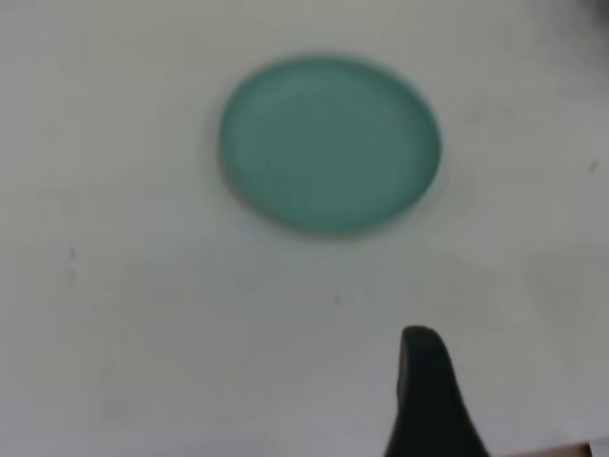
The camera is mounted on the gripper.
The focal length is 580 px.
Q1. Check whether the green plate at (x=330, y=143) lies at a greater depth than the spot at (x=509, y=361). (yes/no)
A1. yes

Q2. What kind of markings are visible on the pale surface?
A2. Small dark specks or smudges

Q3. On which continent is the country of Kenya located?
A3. Kenya is located on the continent of Africa.

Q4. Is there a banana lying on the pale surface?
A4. No, there is no banana on the surface.

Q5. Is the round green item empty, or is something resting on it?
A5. The round green item is empty.

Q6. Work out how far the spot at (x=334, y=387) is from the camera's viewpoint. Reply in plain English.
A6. Approximately 17.1 inches.

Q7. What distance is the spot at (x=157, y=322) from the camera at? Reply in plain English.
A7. I'd say 17.5 inches.

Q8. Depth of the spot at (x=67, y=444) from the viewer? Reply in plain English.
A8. The camera is 15.8 inches from the spot at (x=67, y=444).

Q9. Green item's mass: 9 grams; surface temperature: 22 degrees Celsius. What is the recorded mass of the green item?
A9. 9 grams

